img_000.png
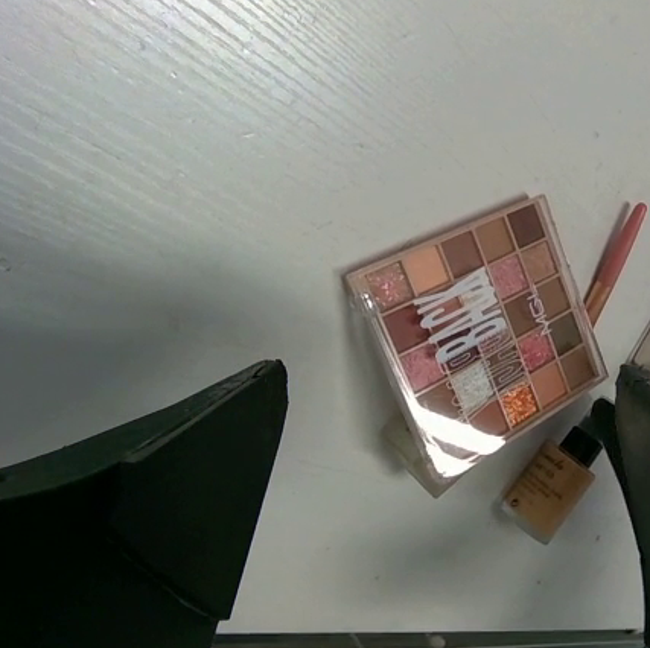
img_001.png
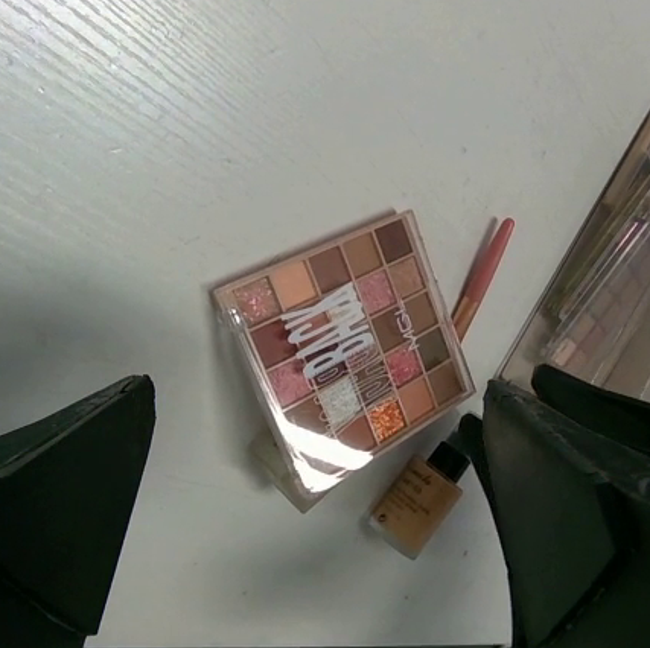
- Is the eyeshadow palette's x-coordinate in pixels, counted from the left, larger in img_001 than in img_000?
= no
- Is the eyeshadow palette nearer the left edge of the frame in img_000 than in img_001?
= no
